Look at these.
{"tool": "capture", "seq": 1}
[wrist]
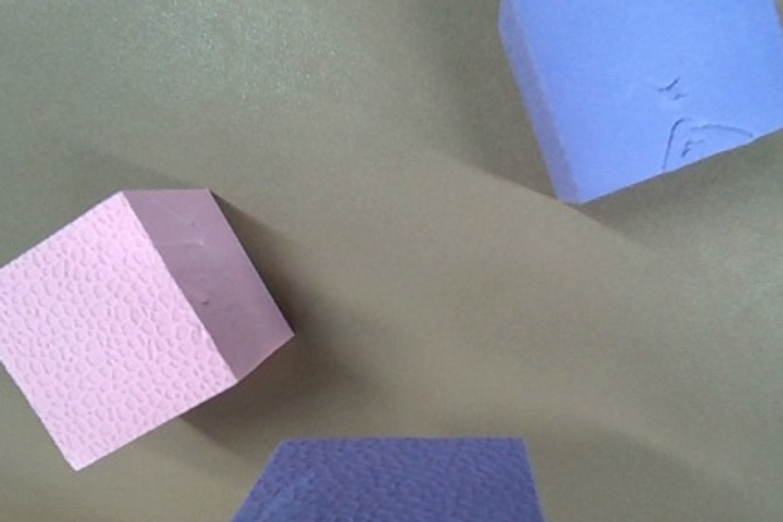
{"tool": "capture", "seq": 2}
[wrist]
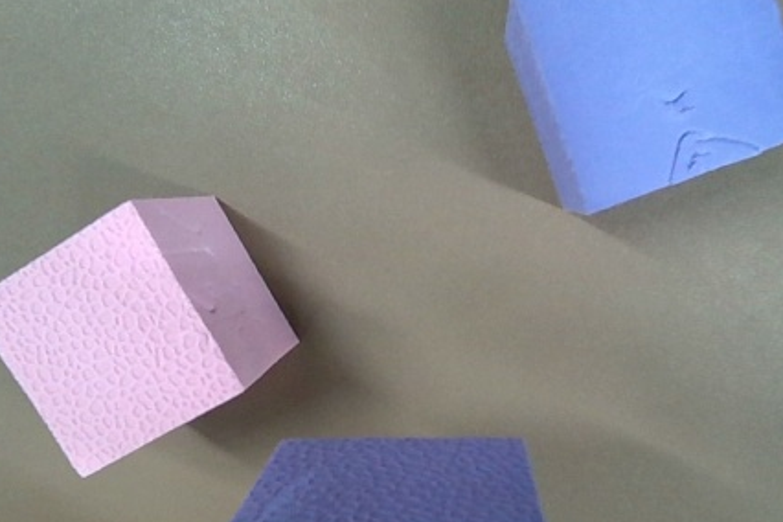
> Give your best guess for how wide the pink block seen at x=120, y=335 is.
8.2cm
